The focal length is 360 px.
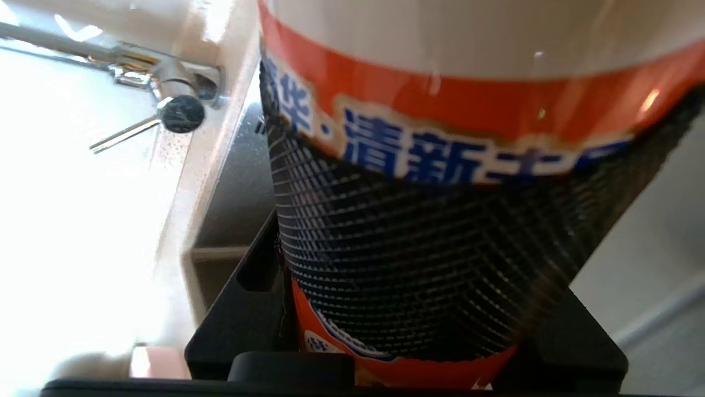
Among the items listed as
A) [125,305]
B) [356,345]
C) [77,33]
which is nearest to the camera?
[356,345]

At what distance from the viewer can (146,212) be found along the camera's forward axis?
1.866 ft

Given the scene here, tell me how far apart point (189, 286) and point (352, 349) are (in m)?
0.49

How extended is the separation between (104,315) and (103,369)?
211 millimetres

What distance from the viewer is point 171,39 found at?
402mm

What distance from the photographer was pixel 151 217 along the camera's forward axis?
0.58 m

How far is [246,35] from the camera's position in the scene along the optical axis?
40.4 centimetres

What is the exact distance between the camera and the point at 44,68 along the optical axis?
15.11 inches

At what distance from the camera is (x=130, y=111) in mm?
455

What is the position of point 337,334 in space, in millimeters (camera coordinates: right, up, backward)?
(-3, -28, -75)

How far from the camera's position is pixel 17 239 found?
19.80 inches

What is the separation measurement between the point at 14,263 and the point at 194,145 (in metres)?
0.32

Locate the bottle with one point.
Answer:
(468, 49)

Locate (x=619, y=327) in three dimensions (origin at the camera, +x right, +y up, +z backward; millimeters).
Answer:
(226, -106, -301)

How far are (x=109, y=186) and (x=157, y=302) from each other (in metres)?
0.20

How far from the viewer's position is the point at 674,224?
28.3 centimetres

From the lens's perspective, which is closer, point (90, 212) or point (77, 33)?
point (77, 33)

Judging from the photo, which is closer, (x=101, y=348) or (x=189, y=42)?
(x=189, y=42)
